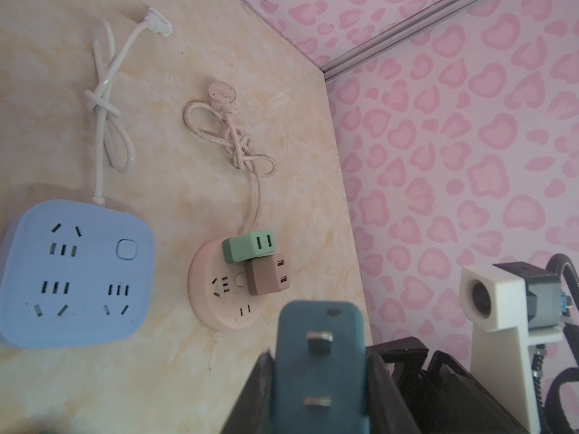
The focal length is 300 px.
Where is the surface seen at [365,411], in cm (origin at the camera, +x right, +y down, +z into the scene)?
(2.0, 4.7, 8.1)

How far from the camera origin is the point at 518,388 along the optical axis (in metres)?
0.17

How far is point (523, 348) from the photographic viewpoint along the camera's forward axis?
0.544 feet

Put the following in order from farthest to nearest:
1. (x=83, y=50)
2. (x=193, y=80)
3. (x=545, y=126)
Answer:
1. (x=545, y=126)
2. (x=193, y=80)
3. (x=83, y=50)

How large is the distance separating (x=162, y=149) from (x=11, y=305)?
19.2 cm

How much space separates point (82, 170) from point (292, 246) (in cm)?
30.9

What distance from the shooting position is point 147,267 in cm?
28.6

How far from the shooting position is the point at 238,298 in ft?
1.19

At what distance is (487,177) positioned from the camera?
0.62m

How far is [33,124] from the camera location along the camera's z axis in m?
0.27

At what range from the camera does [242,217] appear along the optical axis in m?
0.44

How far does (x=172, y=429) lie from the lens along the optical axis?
30.8 cm

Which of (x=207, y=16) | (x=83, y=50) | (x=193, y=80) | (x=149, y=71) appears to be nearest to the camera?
(x=83, y=50)

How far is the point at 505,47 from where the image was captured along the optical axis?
594 mm

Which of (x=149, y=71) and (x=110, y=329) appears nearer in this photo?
(x=110, y=329)

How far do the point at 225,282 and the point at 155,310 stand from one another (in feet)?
0.23

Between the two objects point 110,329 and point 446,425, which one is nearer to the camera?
point 446,425

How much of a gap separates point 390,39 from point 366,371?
80.4 centimetres

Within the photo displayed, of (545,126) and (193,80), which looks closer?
(193,80)

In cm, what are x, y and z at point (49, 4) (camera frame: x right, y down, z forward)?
(-22.0, -18.5, 29.2)

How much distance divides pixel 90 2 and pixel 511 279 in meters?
0.44

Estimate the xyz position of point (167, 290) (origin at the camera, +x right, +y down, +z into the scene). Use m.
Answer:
(-0.123, 0.069, 0.330)

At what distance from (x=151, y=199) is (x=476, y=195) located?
0.63 m
